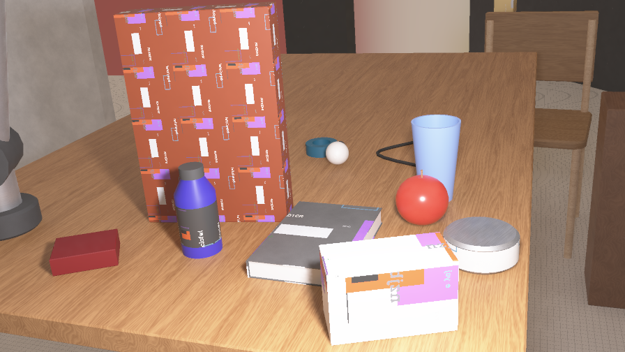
Q: Estimate the real-world distance between pixel (446, 316) and the box at (389, 288). Give it in centimeters.
A: 6.6 cm
Q: How distant is pixel (44, 170) from the cup at (437, 147)? Give it in centimeters.
A: 70.8 cm
Q: Tell me which of the book at (304, 237) and the box at (389, 288) is more distant from the lens.
A: The book
Q: what's the gap in depth from pixel (446, 316) to the cup at (437, 147)
Give it in centimeters.
A: 24.9 cm
Q: Tell me the distance from the viewpoint to pixel (554, 70). Give it in centimeters.
A: 257.0 cm
Q: Give me the range from the camera to pixel (250, 132). Give it in centimeters.
A: 83.8 cm
